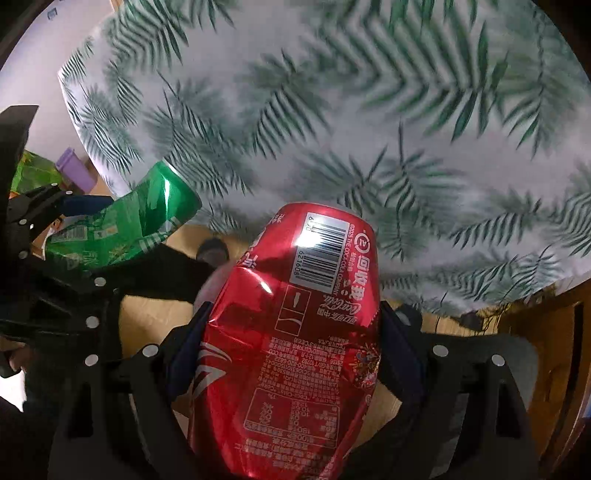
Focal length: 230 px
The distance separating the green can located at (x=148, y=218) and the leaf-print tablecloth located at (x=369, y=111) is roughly 0.168 m.
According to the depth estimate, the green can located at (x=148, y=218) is 0.141 m from the camera.
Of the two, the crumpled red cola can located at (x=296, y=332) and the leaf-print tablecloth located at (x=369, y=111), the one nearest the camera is the crumpled red cola can.
